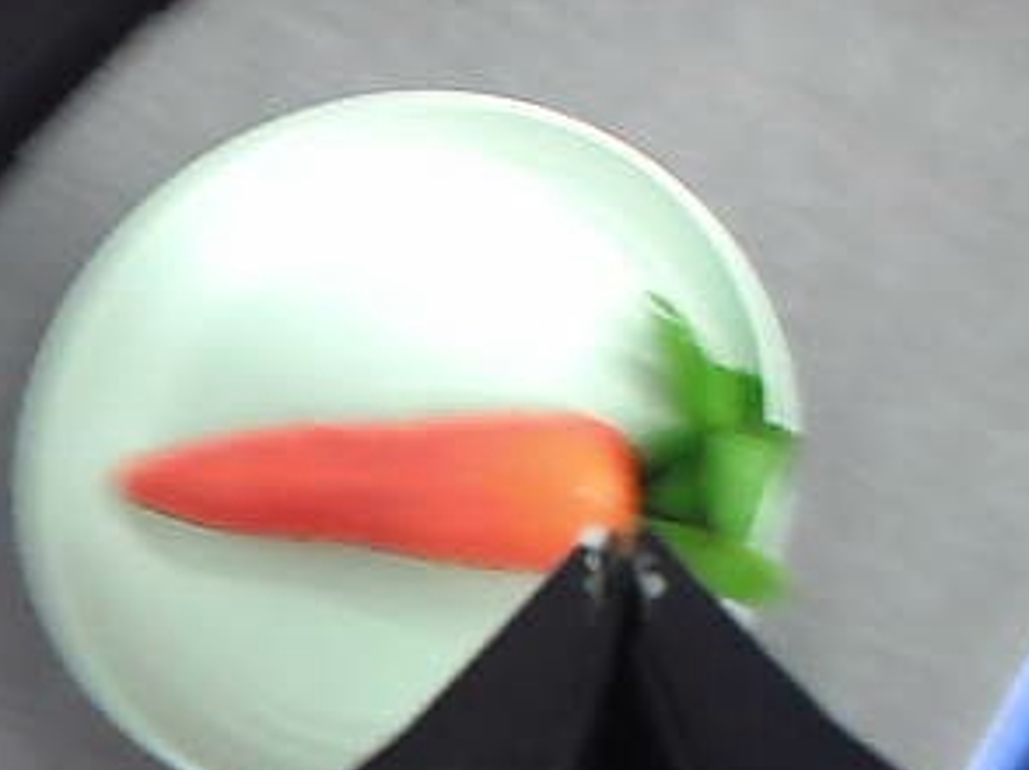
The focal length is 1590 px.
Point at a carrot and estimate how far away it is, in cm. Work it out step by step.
Pixel: (498, 491)
Opposite edges: (124, 491), (638, 491)
Size in the image = 638 − 124 = 514 px
True size ≈ 13.8 cm
Distance = focal length × true size / size in the image = 1590 × 13.8 / 514 = 42.7 cm
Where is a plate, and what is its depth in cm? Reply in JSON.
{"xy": [390, 253], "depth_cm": 45.8}
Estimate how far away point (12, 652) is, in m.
0.425
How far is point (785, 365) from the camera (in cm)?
43.1
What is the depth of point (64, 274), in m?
0.472
